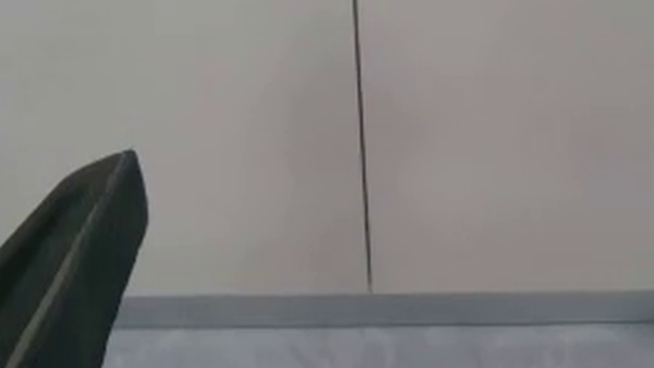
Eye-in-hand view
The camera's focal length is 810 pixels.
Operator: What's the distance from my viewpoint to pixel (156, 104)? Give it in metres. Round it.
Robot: 0.77m
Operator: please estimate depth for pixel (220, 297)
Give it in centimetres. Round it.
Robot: 102cm
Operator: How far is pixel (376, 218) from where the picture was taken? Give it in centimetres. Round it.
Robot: 84cm
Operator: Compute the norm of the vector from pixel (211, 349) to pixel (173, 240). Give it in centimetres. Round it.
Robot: 22cm
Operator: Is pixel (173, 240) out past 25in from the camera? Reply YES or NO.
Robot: YES
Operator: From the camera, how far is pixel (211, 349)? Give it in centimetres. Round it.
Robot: 105cm
